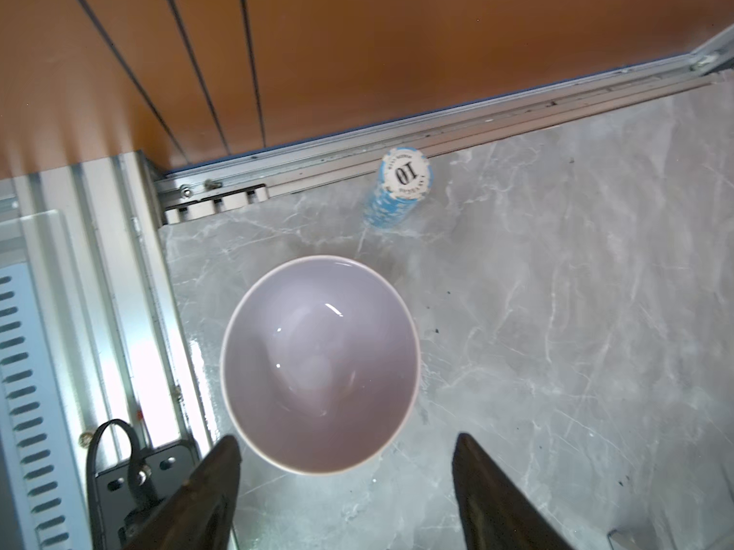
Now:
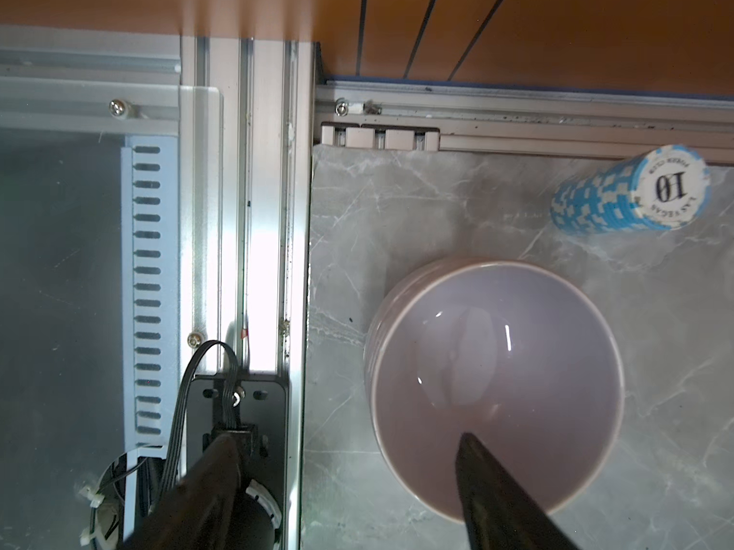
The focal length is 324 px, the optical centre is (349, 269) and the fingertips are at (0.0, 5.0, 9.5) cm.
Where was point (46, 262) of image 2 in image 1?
out of view
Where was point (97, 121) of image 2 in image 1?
out of view
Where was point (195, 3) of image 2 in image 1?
[20, 149]
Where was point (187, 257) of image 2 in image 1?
[61, 364]
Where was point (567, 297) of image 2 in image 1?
[351, 269]
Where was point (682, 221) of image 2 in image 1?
[422, 192]
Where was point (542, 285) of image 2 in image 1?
[331, 267]
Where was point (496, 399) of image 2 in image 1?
[353, 367]
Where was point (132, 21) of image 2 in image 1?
out of view
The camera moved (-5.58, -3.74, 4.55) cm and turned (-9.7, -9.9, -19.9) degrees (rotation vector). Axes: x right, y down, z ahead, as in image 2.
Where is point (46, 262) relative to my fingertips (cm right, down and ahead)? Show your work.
In image 1: out of view, so can't triangulate
Depth by eye: about 22.2 cm
Right of the camera = (x - centre x) * depth / focal length = (46 - 349) * 22.2 / 324 = -20.8 cm
Down from the camera = (y - centre y) * depth / focal length = (262 - 269) * 22.2 / 324 = -0.5 cm
Offset = (right, down, depth) - fingertips = (-20.8, -0.5, 22.2) - (0.0, 5.0, 9.5) = (-20.8, -5.5, 12.7) cm
If I closed now, would that point be between the fingertips? no
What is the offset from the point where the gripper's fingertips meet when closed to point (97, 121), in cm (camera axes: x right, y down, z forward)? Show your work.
In image 1: out of view, so can't triangulate
Depth by eye: about 21.6 cm
Right of the camera: about -16.8 cm
Down from the camera: about -9.2 cm
Offset = (right, down, depth) - fingertips = (-16.8, -9.2, 21.6) - (0.0, 5.0, 9.5) = (-16.8, -14.2, 12.1) cm
If I closed now, would that point be between the fingertips? no
